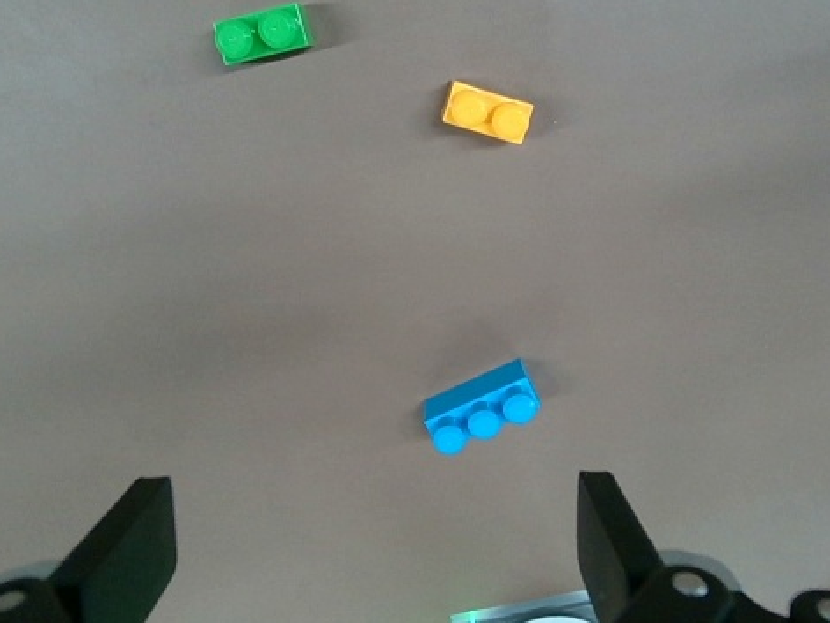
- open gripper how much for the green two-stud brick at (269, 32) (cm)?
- 3.0 cm
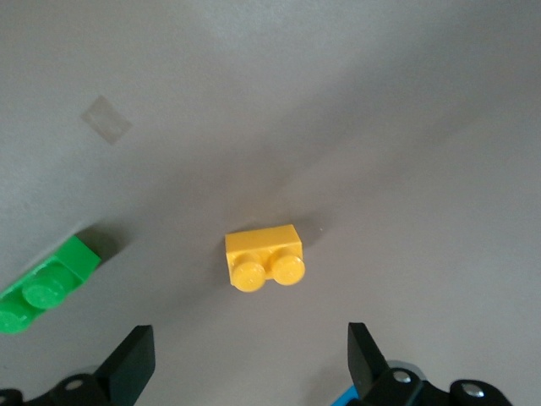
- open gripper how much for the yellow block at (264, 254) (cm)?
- 6.0 cm
